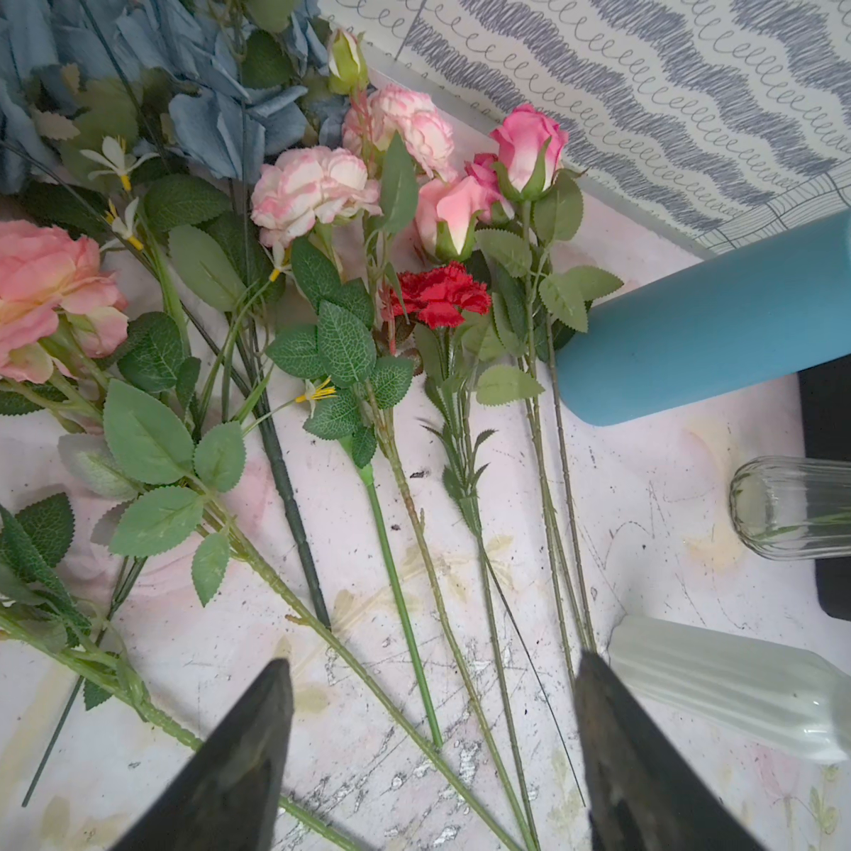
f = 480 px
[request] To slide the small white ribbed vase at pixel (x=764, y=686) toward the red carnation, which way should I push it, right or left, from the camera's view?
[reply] left
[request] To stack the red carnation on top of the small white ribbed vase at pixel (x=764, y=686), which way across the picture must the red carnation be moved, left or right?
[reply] right
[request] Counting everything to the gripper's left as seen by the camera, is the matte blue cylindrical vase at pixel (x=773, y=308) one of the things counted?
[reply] no
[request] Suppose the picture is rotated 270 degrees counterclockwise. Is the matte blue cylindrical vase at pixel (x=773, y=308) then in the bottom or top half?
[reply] bottom
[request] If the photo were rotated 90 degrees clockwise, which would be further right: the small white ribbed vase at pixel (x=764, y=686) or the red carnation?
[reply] the red carnation
